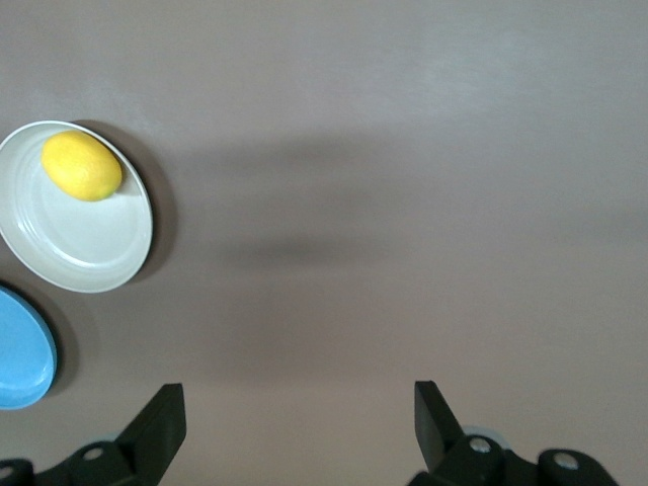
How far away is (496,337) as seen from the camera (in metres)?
0.447

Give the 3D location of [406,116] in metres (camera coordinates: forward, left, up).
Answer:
(0.392, -0.080, 0.128)

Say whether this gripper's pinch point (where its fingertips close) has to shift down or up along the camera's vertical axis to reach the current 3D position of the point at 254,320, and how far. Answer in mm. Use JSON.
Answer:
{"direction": "down", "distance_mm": 34}

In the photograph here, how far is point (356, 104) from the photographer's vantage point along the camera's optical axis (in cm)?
39.5

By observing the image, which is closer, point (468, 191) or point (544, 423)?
point (468, 191)

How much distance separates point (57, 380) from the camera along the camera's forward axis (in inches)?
21.97

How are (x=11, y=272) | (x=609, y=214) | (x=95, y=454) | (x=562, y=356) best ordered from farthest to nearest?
(x=11, y=272)
(x=562, y=356)
(x=609, y=214)
(x=95, y=454)

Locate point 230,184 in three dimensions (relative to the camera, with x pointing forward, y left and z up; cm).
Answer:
(43.9, 10.8, 6.7)

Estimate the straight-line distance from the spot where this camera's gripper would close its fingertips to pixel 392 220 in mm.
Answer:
287

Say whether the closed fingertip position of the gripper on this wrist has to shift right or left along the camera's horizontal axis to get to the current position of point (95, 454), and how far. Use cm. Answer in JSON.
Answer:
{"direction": "left", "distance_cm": 5.0}

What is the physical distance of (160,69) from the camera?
0.412 metres

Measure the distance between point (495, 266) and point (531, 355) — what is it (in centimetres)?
11.9

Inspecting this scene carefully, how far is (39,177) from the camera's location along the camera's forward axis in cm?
45.5

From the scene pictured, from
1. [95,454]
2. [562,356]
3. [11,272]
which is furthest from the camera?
[11,272]

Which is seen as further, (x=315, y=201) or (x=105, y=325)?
(x=105, y=325)

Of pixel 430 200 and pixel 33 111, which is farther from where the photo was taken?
pixel 33 111

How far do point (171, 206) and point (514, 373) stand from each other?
447 mm

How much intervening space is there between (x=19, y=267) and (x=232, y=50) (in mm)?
400

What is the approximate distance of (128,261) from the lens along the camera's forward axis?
1.532 ft

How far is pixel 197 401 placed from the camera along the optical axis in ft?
1.752

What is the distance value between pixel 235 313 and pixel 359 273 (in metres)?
0.164

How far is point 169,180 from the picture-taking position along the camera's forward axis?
44.7cm

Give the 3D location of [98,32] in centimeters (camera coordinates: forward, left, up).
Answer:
(41.0, 24.1, 22.4)

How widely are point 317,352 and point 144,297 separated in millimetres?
231

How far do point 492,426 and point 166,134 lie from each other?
1.706 feet

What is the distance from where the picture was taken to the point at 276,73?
0.397m

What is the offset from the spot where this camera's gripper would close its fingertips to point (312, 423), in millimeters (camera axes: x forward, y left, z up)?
(354, 8, -178)
